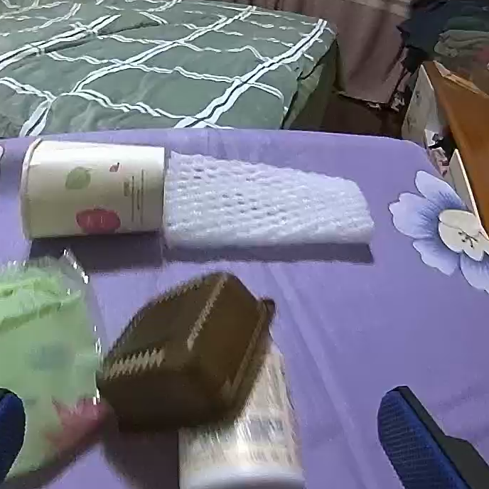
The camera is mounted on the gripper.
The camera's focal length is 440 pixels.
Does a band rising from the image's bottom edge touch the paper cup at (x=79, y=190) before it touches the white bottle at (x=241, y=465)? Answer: No
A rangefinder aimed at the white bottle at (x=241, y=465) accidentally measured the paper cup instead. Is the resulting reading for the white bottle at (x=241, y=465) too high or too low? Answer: Too high
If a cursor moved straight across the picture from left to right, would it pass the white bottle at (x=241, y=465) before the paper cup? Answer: No
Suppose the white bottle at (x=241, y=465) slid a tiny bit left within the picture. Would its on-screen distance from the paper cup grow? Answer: No
